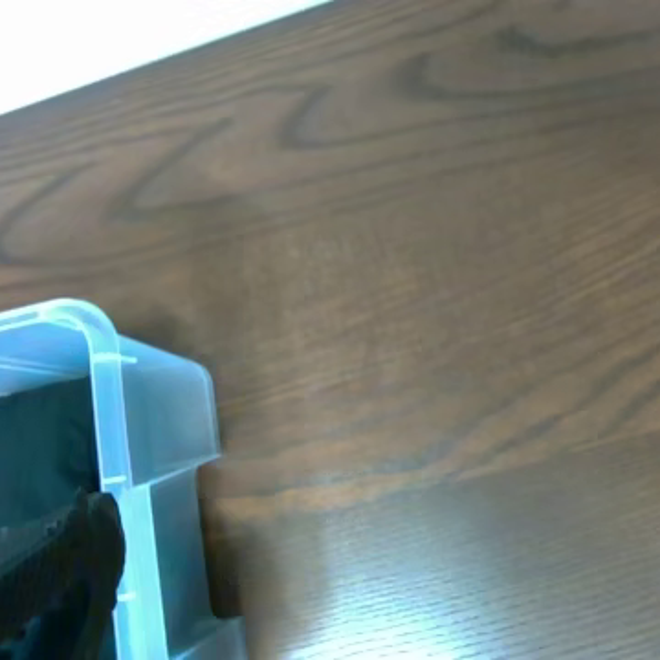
The z-distance from the camera to the dark garment seen at [32, 428] is 36 cm.
Compared with the jaws, the dark garment seen at [32, 428] is off to the left.
